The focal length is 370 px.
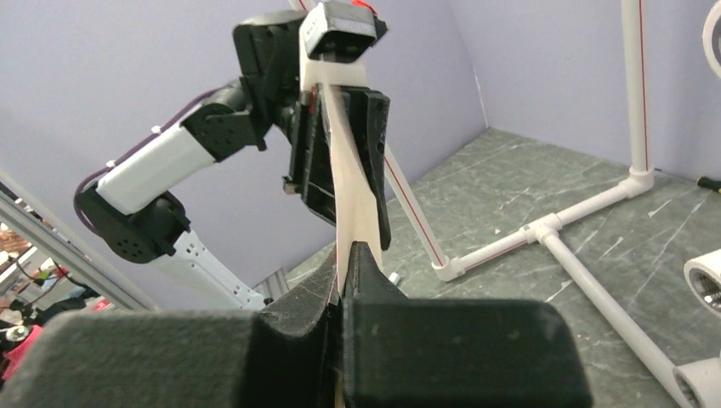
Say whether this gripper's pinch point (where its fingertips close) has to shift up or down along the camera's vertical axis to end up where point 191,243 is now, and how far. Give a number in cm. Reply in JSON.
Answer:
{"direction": "down", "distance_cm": 4.3}

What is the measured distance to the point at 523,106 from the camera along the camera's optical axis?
89.3cm

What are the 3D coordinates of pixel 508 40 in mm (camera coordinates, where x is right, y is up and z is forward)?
(313, 358, 810)

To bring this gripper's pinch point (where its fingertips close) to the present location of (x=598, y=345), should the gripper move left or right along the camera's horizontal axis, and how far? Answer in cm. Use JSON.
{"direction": "right", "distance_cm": 32.0}

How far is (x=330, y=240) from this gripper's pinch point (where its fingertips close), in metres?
0.871

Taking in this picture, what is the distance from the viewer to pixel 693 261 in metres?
0.217

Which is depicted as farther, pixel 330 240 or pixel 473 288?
pixel 330 240

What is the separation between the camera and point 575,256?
24.17 inches

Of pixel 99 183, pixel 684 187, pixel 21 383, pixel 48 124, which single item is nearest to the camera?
pixel 21 383

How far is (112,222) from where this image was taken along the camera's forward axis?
465 millimetres

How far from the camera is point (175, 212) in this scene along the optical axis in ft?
1.753

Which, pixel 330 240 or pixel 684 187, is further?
pixel 330 240

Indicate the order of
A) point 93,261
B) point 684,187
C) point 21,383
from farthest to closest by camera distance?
point 93,261 > point 684,187 > point 21,383

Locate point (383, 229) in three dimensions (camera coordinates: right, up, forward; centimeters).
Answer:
(1.2, -2.0, 28.2)

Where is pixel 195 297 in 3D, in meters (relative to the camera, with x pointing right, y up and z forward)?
(-0.429, -0.236, 0.914)

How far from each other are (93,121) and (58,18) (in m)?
0.185

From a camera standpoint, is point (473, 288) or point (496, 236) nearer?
point (473, 288)

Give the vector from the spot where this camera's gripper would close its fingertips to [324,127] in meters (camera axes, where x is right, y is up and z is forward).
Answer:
(-0.028, 0.077, 0.138)

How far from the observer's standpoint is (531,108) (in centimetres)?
86.7

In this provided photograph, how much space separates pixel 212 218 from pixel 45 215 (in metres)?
0.320

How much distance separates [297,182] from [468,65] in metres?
0.823

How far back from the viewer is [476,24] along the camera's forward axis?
869 mm

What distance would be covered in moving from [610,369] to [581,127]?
19.56 inches

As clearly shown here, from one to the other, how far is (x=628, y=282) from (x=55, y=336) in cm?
66.6

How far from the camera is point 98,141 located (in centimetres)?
74.8

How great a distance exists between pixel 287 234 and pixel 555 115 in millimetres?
695

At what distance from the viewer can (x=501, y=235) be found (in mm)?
727
